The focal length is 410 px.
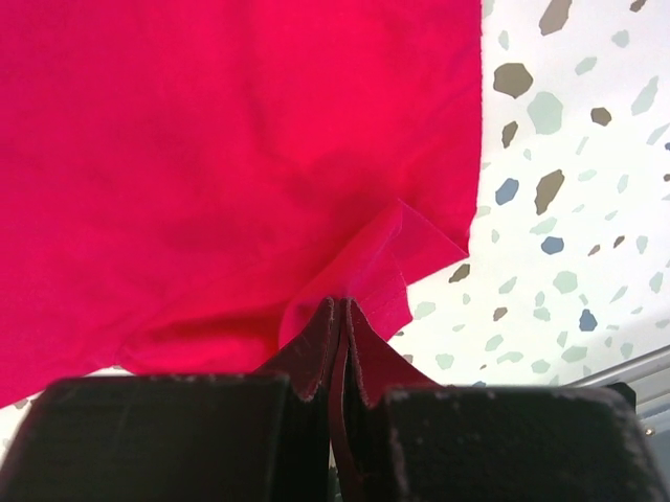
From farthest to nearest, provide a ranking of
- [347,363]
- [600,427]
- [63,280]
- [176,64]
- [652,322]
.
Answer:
1. [652,322]
2. [63,280]
3. [176,64]
4. [347,363]
5. [600,427]

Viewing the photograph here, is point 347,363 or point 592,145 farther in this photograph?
point 592,145

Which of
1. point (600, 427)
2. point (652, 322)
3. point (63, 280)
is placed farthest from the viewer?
point (652, 322)

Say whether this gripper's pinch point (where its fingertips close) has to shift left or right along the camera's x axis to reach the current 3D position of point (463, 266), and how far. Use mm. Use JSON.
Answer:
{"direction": "right", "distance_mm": 72}

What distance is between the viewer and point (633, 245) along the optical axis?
0.260 meters

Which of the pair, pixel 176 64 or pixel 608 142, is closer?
pixel 176 64

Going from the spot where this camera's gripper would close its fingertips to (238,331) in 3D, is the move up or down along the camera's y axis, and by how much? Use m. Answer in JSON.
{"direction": "down", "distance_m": 0.023}

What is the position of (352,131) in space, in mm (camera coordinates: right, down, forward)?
(4, -59, 193)

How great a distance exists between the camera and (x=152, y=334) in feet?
0.728

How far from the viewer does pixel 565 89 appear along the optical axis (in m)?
0.208

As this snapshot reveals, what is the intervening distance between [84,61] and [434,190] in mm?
167

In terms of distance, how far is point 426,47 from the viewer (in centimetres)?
18.2

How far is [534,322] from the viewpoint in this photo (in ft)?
0.896

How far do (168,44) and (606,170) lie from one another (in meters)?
0.235

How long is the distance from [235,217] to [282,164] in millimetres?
35

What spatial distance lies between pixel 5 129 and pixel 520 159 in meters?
0.242

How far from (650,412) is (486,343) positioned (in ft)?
0.591

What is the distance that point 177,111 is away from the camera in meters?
0.178

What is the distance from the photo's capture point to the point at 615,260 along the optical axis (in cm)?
26.3

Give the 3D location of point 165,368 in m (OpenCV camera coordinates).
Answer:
(-0.099, 0.062, 0.229)

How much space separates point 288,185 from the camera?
0.657ft

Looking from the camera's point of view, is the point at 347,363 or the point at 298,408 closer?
the point at 298,408

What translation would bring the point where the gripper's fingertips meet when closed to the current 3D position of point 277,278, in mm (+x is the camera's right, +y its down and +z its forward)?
(-34, -7, 71)

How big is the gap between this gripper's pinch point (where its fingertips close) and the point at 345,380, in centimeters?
6.7

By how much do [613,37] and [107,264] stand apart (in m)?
0.274

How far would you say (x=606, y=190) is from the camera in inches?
9.40

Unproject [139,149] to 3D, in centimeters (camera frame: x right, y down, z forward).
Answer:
(-9.1, -4.8, 18.2)
